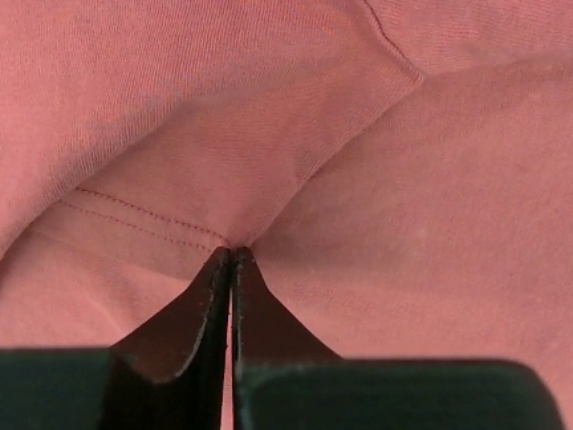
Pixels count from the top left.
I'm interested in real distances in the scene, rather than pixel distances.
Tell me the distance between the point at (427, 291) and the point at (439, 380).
approximately 12.2 cm

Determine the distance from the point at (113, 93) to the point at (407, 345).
approximately 11.3 cm

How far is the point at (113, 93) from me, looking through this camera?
approximately 12.3 cm

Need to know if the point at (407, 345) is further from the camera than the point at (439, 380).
yes

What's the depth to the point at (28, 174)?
approximately 13.6 cm

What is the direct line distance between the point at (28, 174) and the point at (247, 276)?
approximately 6.7 cm

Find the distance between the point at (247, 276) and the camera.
approximately 12.4 cm

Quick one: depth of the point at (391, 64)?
approximately 11.7 cm

